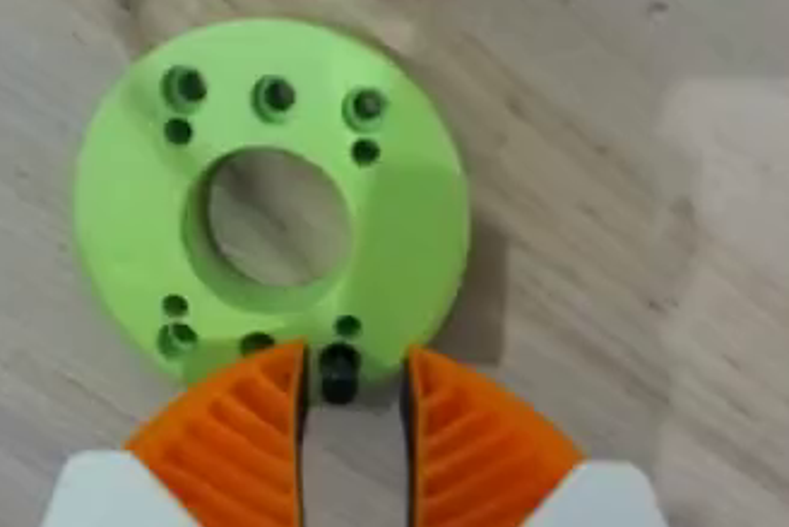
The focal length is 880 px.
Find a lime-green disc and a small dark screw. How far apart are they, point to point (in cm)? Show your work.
Lime-green disc: at (273, 186), depth ≈ 21.0 cm
Small dark screw: at (340, 374), depth ≈ 20.3 cm
Difference across the image ≈ 4.7 cm
Depth difference = 21.0 − 20.3 = 0.7 cm
Distance = √(difference across the image² + depth difference²) = √(4.7² + 0.7²) = 4.8 cm
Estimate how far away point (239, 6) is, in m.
0.197
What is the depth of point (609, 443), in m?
0.232
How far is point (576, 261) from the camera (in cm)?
21.5
